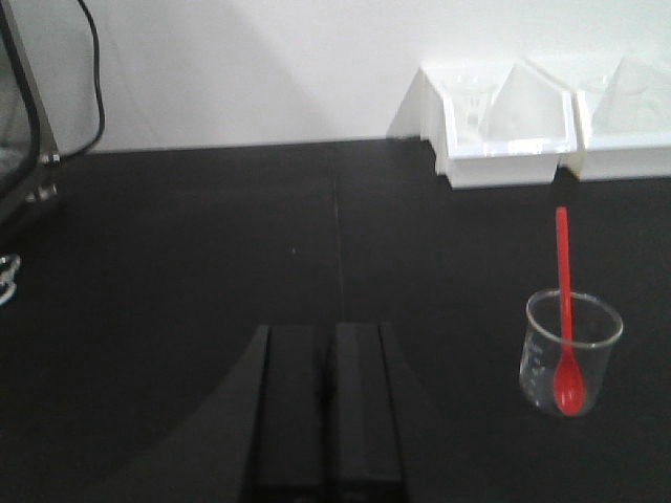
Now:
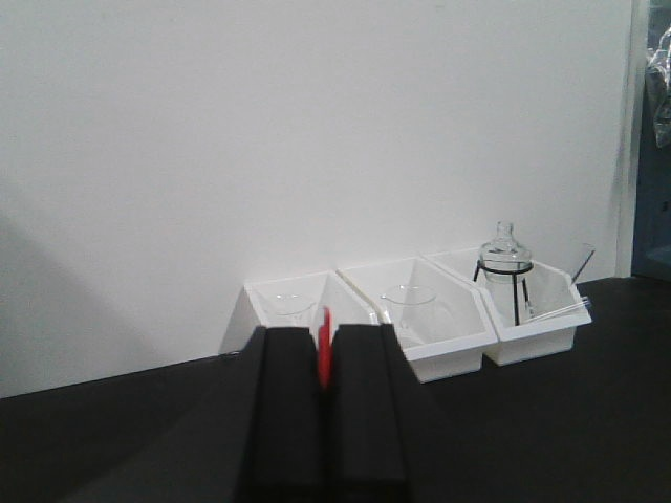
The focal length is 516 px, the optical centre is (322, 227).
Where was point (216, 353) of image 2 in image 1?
[384, 136]
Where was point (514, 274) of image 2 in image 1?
out of view
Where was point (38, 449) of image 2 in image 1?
[229, 183]
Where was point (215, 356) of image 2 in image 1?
[382, 139]
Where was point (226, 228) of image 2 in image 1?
out of view
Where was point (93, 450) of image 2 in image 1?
[275, 190]
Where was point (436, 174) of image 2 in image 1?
out of view
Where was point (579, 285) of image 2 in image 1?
out of view
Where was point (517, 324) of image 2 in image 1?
out of view
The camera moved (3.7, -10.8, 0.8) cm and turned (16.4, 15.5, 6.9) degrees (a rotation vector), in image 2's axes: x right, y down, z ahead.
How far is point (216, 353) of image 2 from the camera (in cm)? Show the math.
Same point in image 1: (384, 136)
Lens distortion: small
Without the rotation = (384, 136) rotated by (-16.4, -15.5, -6.9) degrees = (241, 287)
Shift in y = 287 − 353 = -66 px
Pixels from centre = 287 − 227 = 60 px
Depth = (focal length × move down − pixels from centre × move ahead) ÷ shift = (516 × (-10.8) − 60 × 0.8) ÷ (-66) = (-5572.8 − 48) ÷ (-66) = -5620.8 ÷ (-66) = 85.2 cm
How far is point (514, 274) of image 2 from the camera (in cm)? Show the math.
Same point in image 1: out of view, so can't triangulate
Depth by eye ≈ 76.7 cm
